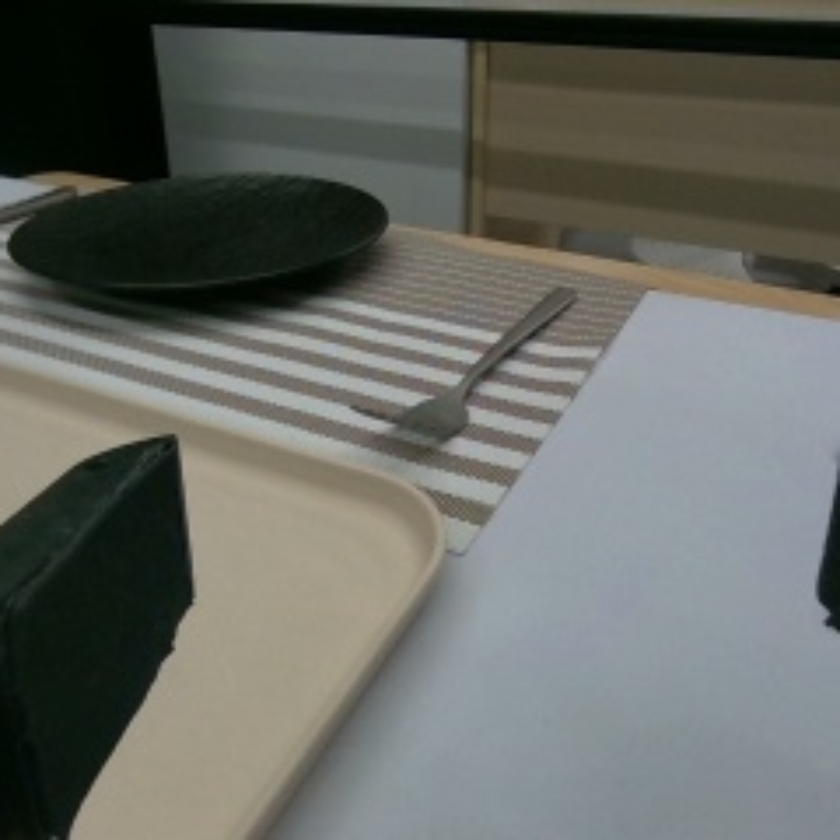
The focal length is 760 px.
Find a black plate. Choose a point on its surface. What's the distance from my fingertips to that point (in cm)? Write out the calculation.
Where the fingertips would meet: at (499, 463), depth ~ 11.2 cm
Black plate: at (176, 236), depth ~ 45.1 cm
Forward = object depth - fingertip depth = 45.1 - 11.2 = 33.9 cm
Right of the fingertips ~ -16.5 cm
Down from the fingertips ~ -11.5 cm
Total distance = sqrt(forward**2 + right**2 + down**2) = sqrt(33.9**2 + (-16.5)**2 + (-11.5)**2) = 39.4 cm
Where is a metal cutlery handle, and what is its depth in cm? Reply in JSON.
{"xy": [558, 302], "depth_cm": 38.9}
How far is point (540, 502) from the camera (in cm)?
25.1
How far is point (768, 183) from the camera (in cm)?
131.0
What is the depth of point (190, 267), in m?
0.409
